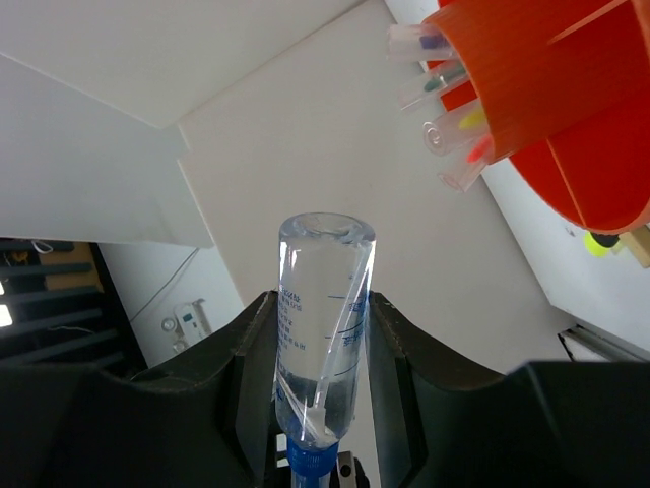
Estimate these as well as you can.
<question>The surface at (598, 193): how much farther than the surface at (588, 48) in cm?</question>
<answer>3.5 cm.</answer>
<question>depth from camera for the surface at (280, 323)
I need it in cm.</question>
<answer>13.7 cm.</answer>
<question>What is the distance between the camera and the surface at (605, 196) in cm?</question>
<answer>15.8 cm.</answer>
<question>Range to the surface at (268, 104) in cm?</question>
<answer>85.9 cm.</answer>
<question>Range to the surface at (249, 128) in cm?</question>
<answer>86.6 cm.</answer>
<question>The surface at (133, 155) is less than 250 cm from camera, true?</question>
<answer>Yes.</answer>
